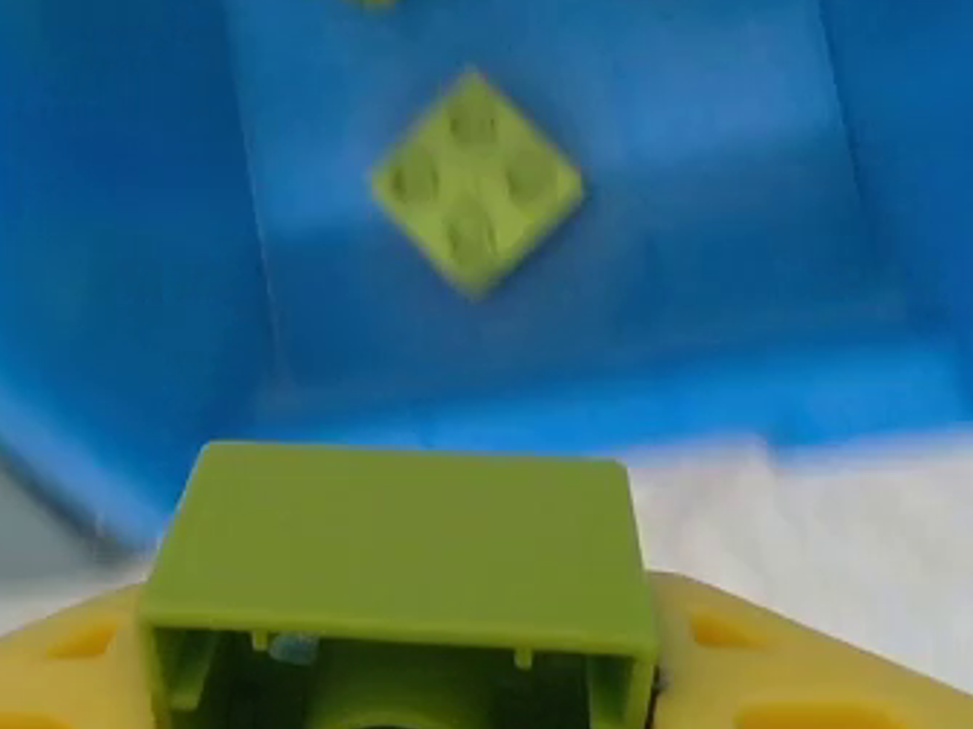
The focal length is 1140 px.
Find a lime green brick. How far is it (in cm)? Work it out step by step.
Pixel: (457, 678)
Endpoints: (152, 676), (652, 676)
Size in pixels = 652 - 152 = 500 px
Real size ≈ 3.0 cm
Distance from the camera = focal length * real size / size in pixels = 1140 * 3.0 / 500 = 6.8 cm
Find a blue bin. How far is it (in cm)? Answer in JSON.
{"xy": [864, 88], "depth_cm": 20.5}
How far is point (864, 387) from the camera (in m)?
0.173
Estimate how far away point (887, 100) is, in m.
0.189
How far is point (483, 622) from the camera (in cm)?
6.6
